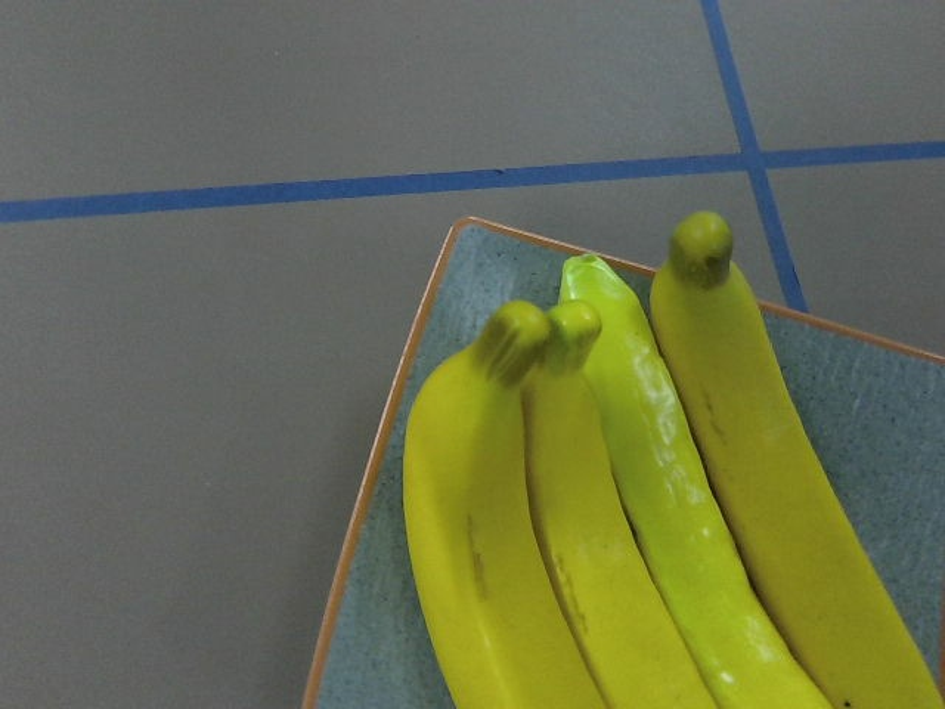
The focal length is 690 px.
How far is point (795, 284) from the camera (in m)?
0.339
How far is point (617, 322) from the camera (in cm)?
23.8
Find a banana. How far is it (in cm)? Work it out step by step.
Location: (821, 591)
Endpoints: (721, 505), (818, 461)
Size in the image = √((818 − 721)² + (505 − 461)²) = 107 px
Physical size ≈ 3.6 cm
Depth = focal length × physical size ÷ size in the image = 690 × 3.6 ÷ 107 = 23.2 cm
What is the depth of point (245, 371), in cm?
29.2
